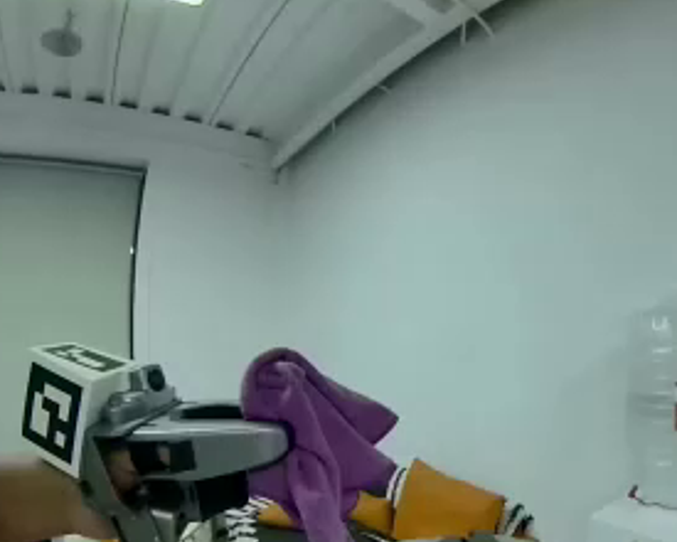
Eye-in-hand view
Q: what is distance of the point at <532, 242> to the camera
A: Maybe 120.7 centimeters.
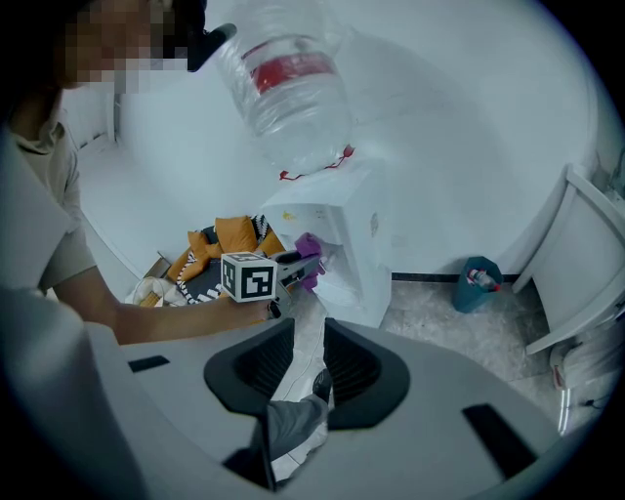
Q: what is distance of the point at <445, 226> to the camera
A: Maybe 56.2 centimeters.
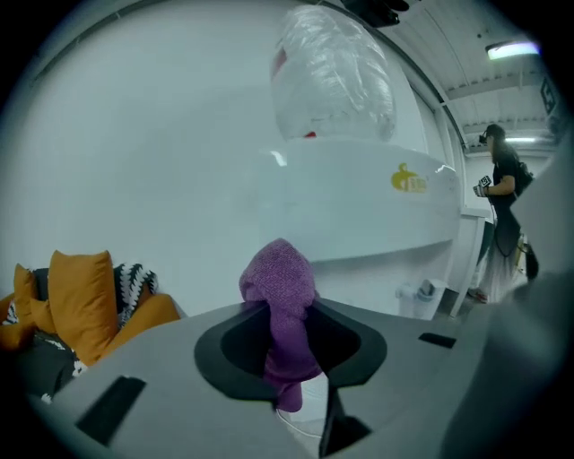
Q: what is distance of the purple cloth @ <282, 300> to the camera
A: Maybe 8.3 centimeters.
